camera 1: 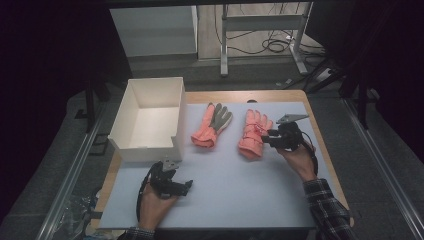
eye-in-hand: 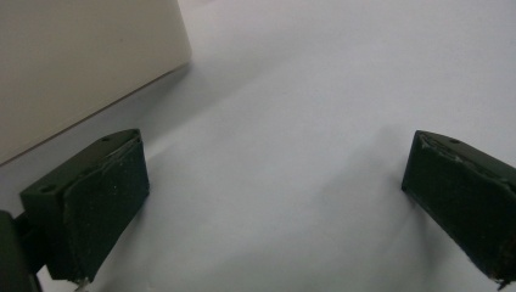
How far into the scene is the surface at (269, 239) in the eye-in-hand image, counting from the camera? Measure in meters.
around 0.090 m
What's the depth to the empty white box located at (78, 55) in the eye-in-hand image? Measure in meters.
around 0.081 m
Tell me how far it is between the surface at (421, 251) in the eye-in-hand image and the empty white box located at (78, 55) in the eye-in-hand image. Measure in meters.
around 0.129 m
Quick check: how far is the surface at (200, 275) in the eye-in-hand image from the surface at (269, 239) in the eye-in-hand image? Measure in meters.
around 0.025 m
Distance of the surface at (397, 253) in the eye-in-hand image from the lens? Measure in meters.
around 0.089 m
